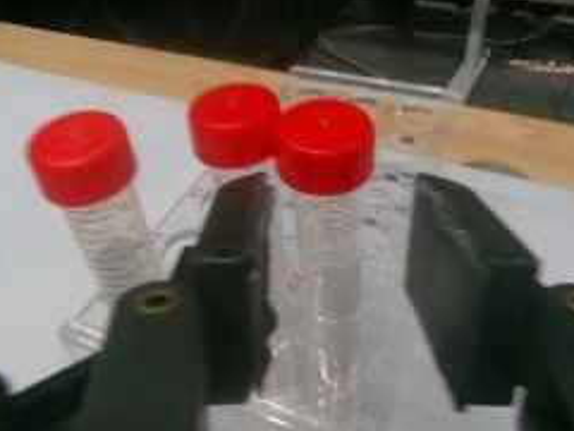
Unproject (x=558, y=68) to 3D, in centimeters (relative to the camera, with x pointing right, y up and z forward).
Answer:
(83.6, 45.3, 157.1)

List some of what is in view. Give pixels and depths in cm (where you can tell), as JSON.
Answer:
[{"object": "clear rack", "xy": [357, 106]}, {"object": "red-capped tube", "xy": [326, 207], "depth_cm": 11.1}]

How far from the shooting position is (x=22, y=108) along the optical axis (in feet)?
1.23

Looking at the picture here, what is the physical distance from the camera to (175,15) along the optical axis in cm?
149.1

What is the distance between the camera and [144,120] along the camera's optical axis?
351 mm

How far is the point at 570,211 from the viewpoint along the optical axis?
262 millimetres

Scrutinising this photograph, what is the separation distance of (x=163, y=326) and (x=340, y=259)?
0.07m

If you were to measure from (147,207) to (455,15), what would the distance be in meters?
1.96

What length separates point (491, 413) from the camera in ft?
0.62

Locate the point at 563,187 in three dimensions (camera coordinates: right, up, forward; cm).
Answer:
(14.7, 1.5, 27.6)

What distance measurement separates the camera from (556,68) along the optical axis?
1573mm

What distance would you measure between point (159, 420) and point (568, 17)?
2.11 m

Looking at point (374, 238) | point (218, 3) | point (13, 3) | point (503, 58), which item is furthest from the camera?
point (503, 58)

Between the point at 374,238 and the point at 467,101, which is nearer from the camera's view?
the point at 374,238

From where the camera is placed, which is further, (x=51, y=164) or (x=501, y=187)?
(x=501, y=187)

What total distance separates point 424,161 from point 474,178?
10.9 centimetres

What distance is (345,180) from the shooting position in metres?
0.10

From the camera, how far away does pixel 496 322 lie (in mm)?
75
